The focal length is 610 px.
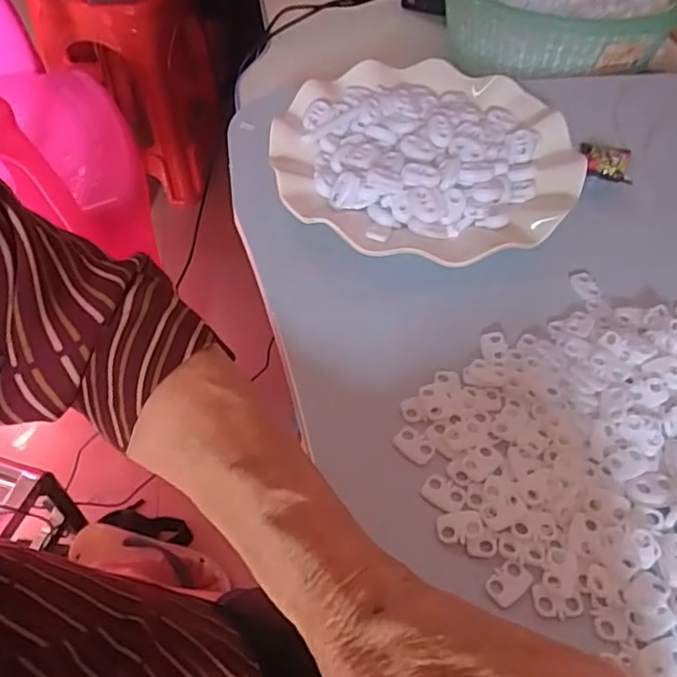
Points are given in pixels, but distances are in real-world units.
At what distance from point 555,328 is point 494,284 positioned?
0.039m

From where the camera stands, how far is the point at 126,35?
4.246ft

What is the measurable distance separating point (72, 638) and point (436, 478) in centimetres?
24.0

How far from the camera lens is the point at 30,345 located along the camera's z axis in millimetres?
251

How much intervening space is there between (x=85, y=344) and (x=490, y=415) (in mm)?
180

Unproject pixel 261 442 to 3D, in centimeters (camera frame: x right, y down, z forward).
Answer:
(-2.9, 4.0, 23.3)

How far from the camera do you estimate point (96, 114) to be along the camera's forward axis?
1.093 metres

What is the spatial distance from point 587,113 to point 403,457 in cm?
31.2

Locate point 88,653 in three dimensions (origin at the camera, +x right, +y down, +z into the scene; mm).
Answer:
(-143, 180, 350)

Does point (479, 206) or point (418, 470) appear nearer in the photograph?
point (418, 470)

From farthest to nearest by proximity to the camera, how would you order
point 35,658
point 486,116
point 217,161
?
point 217,161 → point 486,116 → point 35,658

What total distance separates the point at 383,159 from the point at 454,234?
0.202ft

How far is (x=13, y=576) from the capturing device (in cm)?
34.9

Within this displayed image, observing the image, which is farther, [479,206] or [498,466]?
[479,206]

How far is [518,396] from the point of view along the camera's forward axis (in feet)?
0.931

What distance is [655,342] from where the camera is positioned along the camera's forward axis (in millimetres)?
295

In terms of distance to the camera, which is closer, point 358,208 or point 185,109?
point 358,208

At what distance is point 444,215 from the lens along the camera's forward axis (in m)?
0.331

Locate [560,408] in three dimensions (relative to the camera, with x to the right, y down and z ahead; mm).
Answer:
(101, 32, 278)

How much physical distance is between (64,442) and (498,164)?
0.972m

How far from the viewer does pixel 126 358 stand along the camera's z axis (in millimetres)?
263

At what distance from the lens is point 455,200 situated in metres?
0.336

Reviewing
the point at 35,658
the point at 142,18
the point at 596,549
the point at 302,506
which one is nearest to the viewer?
the point at 302,506
